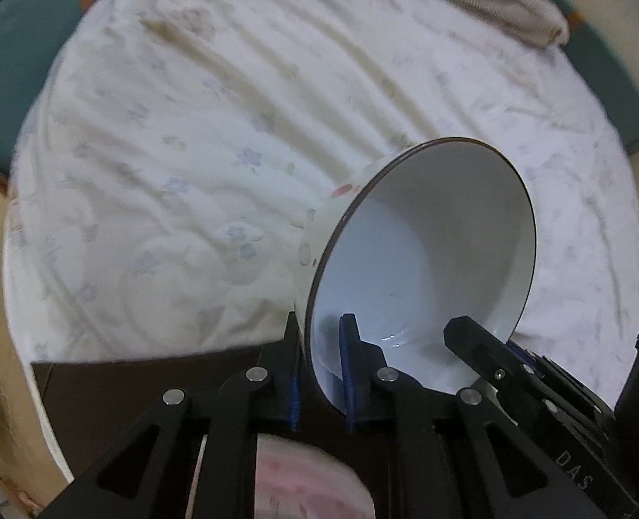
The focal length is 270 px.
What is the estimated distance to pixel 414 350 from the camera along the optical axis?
13.0 cm

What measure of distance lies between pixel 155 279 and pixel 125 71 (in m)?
0.272

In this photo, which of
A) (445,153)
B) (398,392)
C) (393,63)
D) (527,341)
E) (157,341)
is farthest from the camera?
(393,63)

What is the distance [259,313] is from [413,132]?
0.758 ft

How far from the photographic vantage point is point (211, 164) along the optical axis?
22.7 cm

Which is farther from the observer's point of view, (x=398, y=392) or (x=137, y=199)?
(x=137, y=199)

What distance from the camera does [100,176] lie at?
20.3 cm

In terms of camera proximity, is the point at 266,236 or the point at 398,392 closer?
the point at 398,392

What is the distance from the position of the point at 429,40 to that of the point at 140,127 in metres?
0.410

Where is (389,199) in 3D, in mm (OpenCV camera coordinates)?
(30, -26, 112)

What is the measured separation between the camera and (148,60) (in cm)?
22.2

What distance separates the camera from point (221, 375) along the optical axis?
19.9 cm

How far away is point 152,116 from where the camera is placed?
0.722 feet

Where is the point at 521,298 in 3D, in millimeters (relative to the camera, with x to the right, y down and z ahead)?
(110, 22, 119)

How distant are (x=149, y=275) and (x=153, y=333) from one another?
0.050 metres

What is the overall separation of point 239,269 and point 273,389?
0.164m

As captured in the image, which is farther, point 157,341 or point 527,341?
point 527,341

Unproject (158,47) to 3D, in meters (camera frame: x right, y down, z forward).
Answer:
(-0.210, -0.273, 0.226)

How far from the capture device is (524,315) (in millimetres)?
224

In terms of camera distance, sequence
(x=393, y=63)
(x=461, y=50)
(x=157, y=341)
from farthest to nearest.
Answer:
(x=461, y=50)
(x=393, y=63)
(x=157, y=341)

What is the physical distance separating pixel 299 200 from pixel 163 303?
0.486 feet

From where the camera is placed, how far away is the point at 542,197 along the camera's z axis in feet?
0.876

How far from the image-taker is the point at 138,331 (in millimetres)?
193
